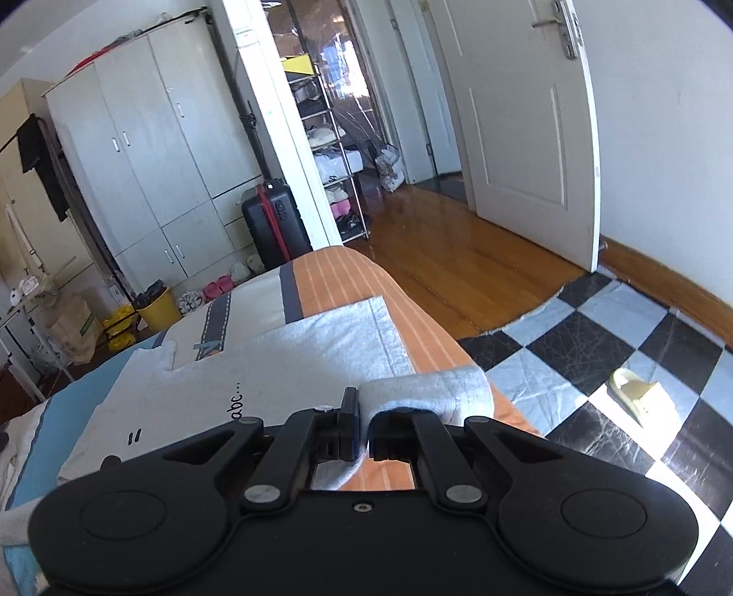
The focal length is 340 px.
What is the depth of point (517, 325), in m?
1.037
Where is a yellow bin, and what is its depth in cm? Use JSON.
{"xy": [161, 313], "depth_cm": 157.6}
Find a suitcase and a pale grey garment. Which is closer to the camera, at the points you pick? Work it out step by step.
Suitcase: pixel (270, 214), depth ≈ 123.3 cm
Pale grey garment: pixel (301, 365), depth ≈ 46.7 cm
Comparison: 46.7 < 123.3
Answer: pale grey garment
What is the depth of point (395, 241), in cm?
179.3
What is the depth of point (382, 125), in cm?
245.2
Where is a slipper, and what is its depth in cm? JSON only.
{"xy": [650, 404], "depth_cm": 59.6}
